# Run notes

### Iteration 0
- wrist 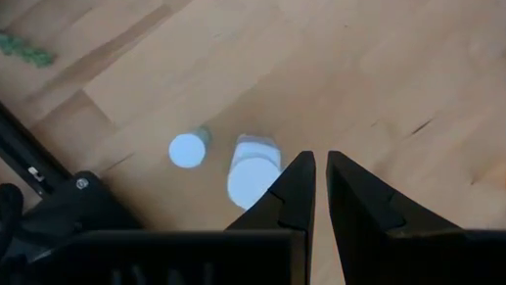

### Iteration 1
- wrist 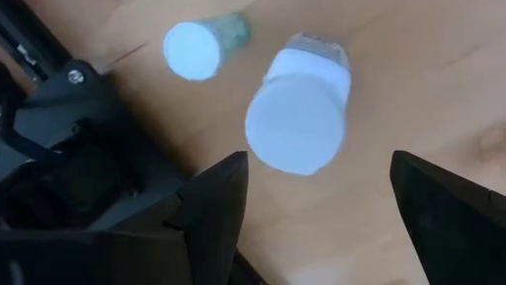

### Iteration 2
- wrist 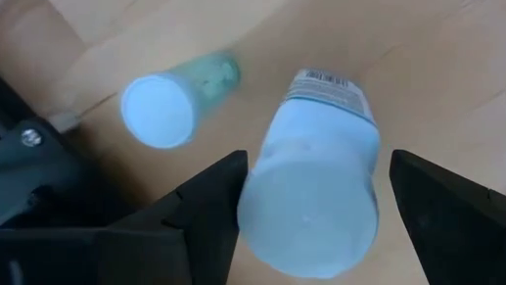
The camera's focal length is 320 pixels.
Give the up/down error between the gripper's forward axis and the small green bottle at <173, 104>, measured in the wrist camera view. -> Up 0.8 inches.
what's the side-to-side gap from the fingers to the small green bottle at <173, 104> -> Left 1.9 inches.
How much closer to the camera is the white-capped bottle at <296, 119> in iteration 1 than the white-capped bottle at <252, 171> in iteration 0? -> 4.1 inches.
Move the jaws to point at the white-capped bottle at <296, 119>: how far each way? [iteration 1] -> Left 0.3 inches, up 0.4 inches.
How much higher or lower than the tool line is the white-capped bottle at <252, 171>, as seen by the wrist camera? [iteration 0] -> Down 2.5 inches.
